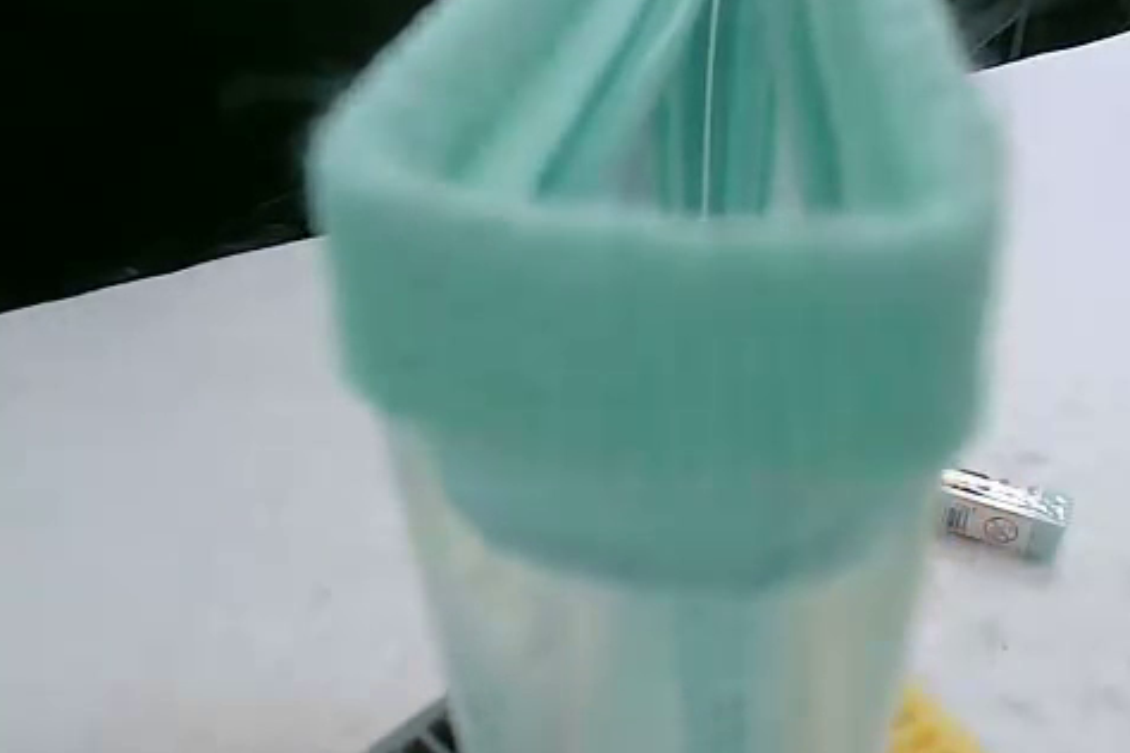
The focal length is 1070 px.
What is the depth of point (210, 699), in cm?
28.4
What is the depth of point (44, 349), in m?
0.404
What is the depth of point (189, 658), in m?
0.294
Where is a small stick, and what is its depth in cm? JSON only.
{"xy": [1002, 513], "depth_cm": 31.9}
